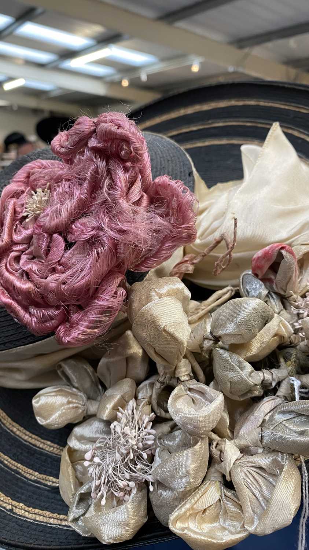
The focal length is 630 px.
Width-wise, the white stamen cluster located at (x=122, y=456) comes in at 1.4 in.
Width-wise, the gathered silk petal located at (x=261, y=486) comes in at 1.4 in.
Measured end to end, the gathered silk petal located at (x=261, y=486) is approximately 2.3 in.
Seen from the camera, the white stamen cluster located at (x=122, y=456) lies at a depth of 14.5 in.
